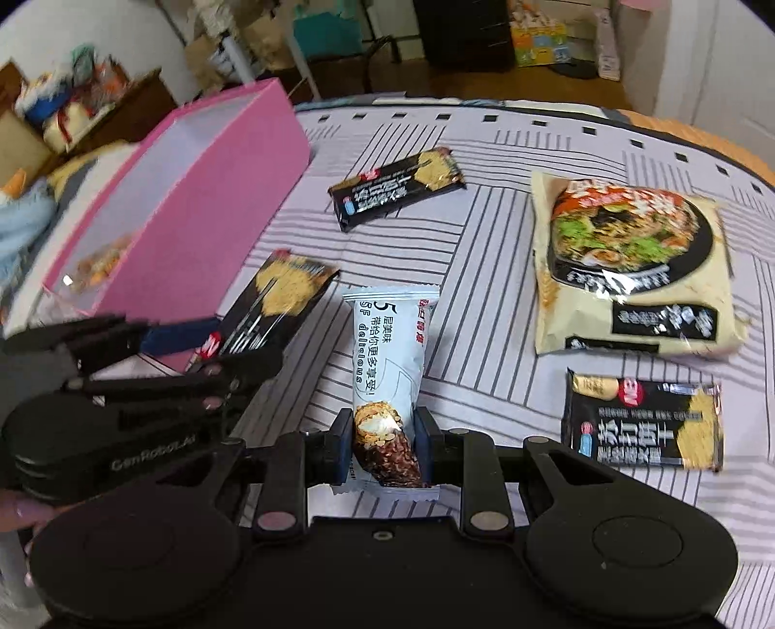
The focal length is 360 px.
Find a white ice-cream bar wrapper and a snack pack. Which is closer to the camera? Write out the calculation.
White ice-cream bar wrapper: at (391, 317), depth ≈ 14.6 cm
Snack pack: at (633, 265), depth ≈ 17.4 cm
Compare the depths: 14.6 < 17.4
Closer: white ice-cream bar wrapper
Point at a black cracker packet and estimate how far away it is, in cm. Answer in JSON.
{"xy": [364, 197], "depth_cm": 29.1}
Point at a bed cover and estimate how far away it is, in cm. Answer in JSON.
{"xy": [466, 241], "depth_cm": 25.8}
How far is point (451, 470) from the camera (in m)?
0.095
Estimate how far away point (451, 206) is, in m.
0.279
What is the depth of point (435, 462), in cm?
9.5
